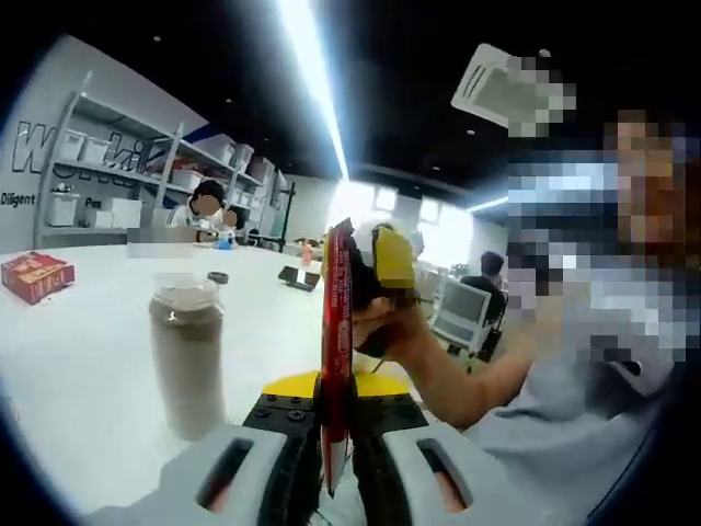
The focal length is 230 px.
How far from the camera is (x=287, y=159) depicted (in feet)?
15.237

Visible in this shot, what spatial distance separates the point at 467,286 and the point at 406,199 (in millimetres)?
3546

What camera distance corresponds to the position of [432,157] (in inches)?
129.49

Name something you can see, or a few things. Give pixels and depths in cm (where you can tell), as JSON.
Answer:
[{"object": "clear cup", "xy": [185, 356]}, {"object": "red box", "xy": [34, 274]}, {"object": "red coffee pouch", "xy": [335, 329], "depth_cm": 9.9}, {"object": "white table", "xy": [88, 373]}]

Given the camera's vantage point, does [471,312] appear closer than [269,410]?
No

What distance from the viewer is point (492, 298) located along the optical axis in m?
1.768

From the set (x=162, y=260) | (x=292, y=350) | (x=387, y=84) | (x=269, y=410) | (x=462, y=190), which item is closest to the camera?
(x=269, y=410)

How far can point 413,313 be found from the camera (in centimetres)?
25.1

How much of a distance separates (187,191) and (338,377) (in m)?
3.233

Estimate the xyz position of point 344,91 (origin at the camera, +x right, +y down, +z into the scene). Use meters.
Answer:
(0.010, -1.994, 2.113)

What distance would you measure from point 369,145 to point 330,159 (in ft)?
3.890

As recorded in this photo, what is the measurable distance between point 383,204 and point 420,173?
115.8 cm

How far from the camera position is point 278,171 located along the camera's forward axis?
2.073 metres

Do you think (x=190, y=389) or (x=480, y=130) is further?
(x=480, y=130)

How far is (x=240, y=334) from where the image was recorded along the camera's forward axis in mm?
422

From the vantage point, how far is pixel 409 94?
192.2 centimetres

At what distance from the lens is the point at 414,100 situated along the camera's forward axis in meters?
1.997

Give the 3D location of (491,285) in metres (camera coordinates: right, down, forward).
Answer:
(1.302, 0.178, 1.739)
